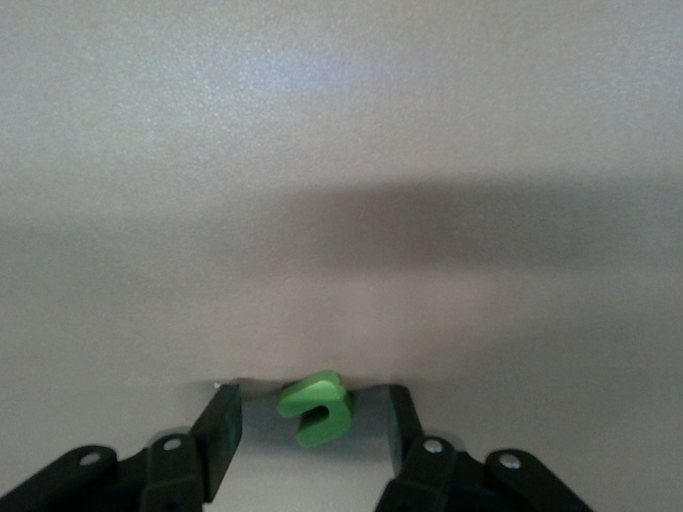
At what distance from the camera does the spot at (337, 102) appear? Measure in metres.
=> 0.133 metres
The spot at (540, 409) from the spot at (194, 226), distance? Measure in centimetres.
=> 14.4 centimetres
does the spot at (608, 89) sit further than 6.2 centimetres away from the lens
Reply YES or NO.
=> YES
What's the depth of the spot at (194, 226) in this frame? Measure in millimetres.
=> 147 millimetres
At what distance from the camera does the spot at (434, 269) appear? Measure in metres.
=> 0.143 metres
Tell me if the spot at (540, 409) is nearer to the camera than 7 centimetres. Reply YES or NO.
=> NO
